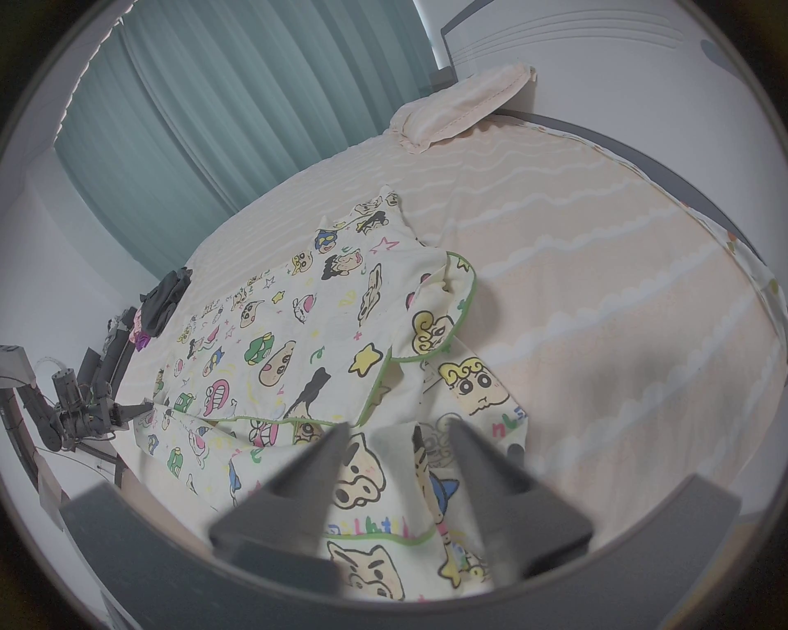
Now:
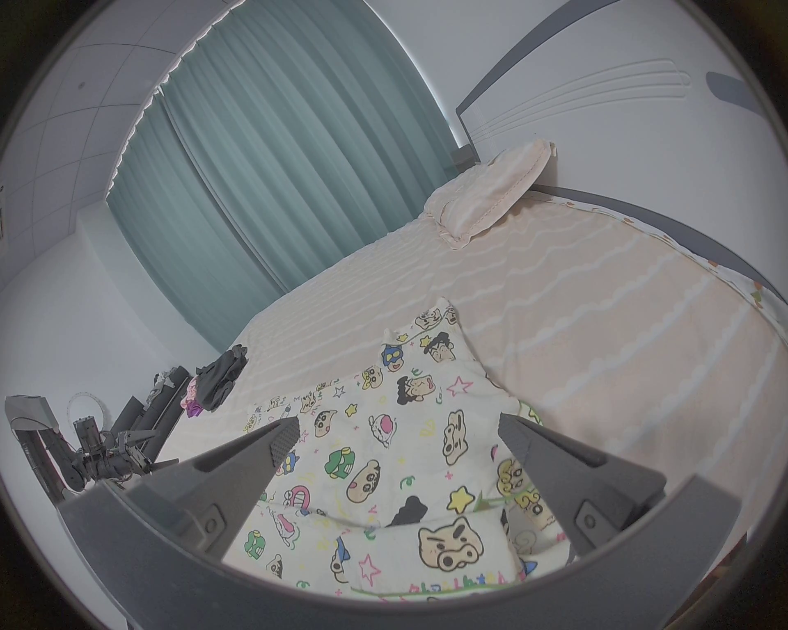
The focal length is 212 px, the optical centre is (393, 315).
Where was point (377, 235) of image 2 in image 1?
[338, 152]
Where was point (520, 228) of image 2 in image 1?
[484, 139]
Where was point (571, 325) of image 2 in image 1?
[519, 209]
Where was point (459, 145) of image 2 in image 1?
[439, 67]
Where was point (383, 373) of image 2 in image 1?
[313, 255]
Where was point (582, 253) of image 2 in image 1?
[544, 161]
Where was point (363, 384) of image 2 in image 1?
[293, 270]
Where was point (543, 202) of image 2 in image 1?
[514, 124]
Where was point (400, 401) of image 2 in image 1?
[324, 277]
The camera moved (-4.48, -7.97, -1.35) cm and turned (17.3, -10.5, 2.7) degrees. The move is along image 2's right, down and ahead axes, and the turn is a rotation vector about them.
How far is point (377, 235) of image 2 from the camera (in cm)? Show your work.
Match in image 1: (338, 152)
Lens distortion: too large to triangulate
Depth by eye ≈ 151.3 cm
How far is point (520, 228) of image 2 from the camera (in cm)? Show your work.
Match in image 1: (484, 139)
Lens distortion: too large to triangulate
Depth by eye ≈ 46.1 cm
